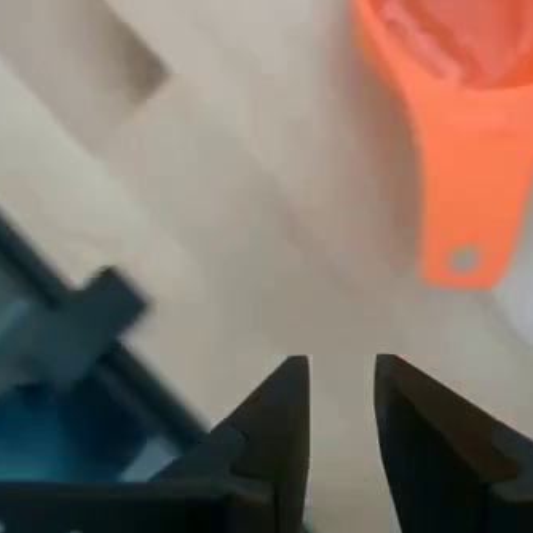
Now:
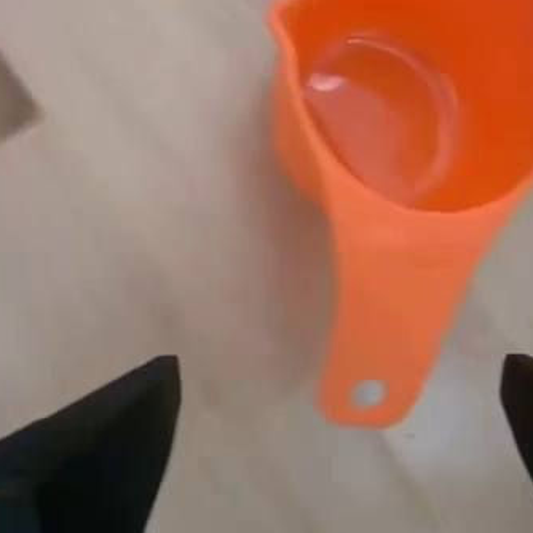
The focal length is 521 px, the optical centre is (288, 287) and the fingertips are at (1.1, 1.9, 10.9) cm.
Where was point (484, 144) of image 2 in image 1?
out of view
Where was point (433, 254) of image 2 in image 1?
[510, 129]
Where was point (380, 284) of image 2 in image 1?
[462, 164]
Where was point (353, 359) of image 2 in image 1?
[446, 230]
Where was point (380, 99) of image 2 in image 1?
out of view
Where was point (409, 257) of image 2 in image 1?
[486, 135]
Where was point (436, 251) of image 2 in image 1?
[512, 125]
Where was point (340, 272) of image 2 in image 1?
[423, 158]
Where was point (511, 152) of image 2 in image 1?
out of view
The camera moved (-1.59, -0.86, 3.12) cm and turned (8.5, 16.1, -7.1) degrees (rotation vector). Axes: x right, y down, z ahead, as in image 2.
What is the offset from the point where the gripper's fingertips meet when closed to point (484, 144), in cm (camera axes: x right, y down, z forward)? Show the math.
Match in image 1: out of view, so can't triangulate
Depth by eye ≈ 17.5 cm
Right of the camera = (x − centre x) × depth / focal length = (484 − 288) × 17.5 / 521 = 6.6 cm
Down from the camera = (y − centre y) × depth / focal length = (144 − 287) × 17.5 / 521 = -4.8 cm
Offset = (right, down, depth) − fingertips = (6.6, -4.8, 17.5) − (1.1, 1.9, 10.9) = (5.5, -6.7, 6.6) cm
If I closed now, would that point be between the fingertips? no
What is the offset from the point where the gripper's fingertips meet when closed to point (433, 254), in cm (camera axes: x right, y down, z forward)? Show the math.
Match in image 1: (510, 129)
Lens distortion: small
With the camera's turn undone = (510, 129) rotated by (-8.5, -16.1, 7.1) degrees = (359, 236)
Shift in x = 359 − 433 = -74 px
Pixels from centre = 359 − 288 = 71 px
Depth = (focal length × move right − pixels from centre × move ahead) / shift = (521 × (-1.59) − 71 × 3.12) / (-74) = (-828.39 − 221.52) / (-74) = -1049.91 / (-74) = 14.2 cm
Right of the camera = (x − centre x) × depth / focal length = (433 − 288) × 14.2 / 521 = 4.0 cm
Down from the camera = (y − centre y) × depth / focal length = (254 − 287) × 14.2 / 521 = -0.9 cm
Offset = (right, down, depth) − fingertips = (4.0, -0.9, 14.2) − (1.1, 1.9, 10.9) = (2.9, -2.8, 3.3) cm
If I closed now, would that point be between the fingertips? no
